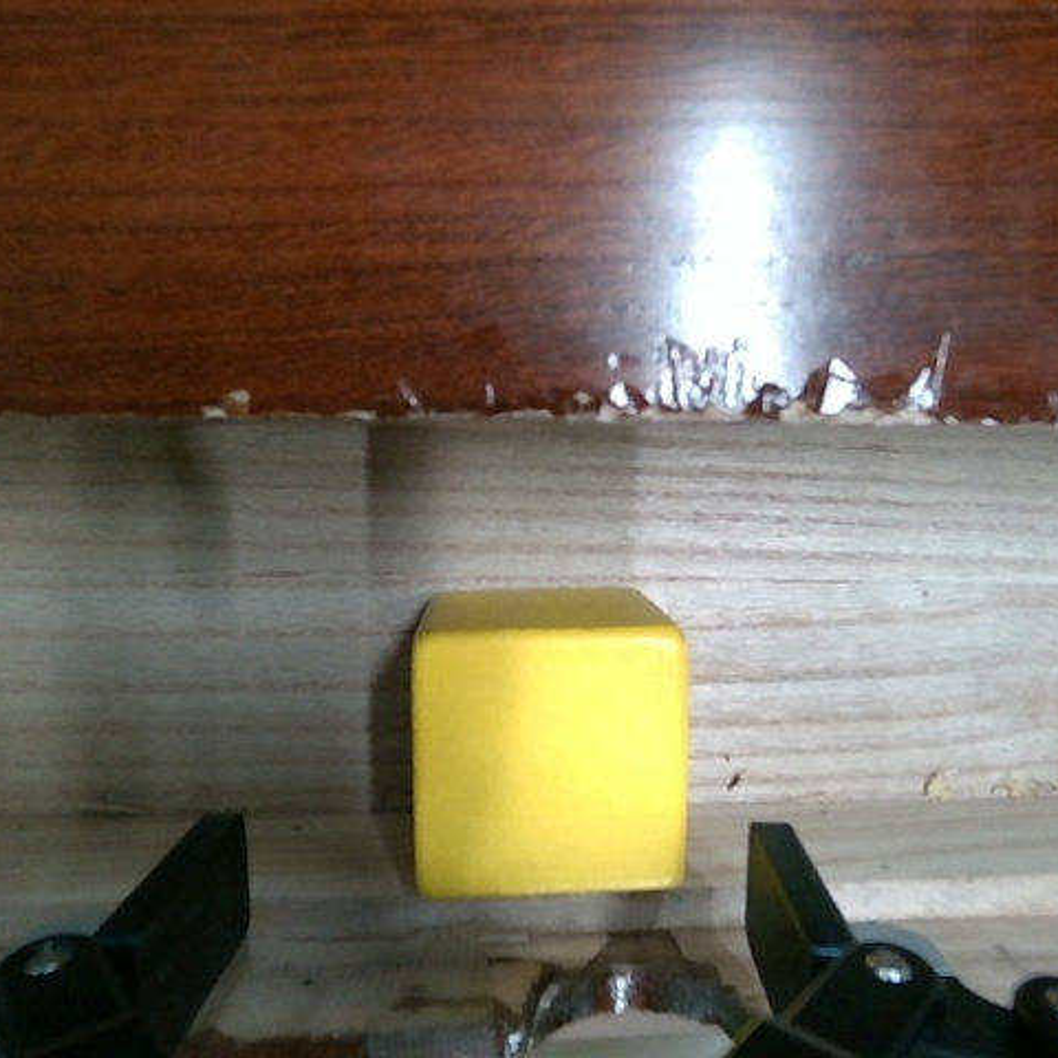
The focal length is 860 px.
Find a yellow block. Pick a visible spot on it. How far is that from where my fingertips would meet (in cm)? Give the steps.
Where the fingertips would meet: pixel (504, 843), depth: about 16.4 cm
Yellow block: pixel (547, 688), depth: about 15.0 cm
Ahead = object depth - fingertip depth = 15.0 - 16.4 = -1.4 cm
Right of the fingertips: about 0.8 cm
Down from the fingertips: about -3.2 cm
Distance = sqrt(ahead^2 + right^2 + down^2) = sqrt((-1.4)^2 + 0.8^2 + (-3.2)^2) = 3.6 cm
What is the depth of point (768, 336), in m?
0.110
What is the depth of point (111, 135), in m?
0.102
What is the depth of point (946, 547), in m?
0.204
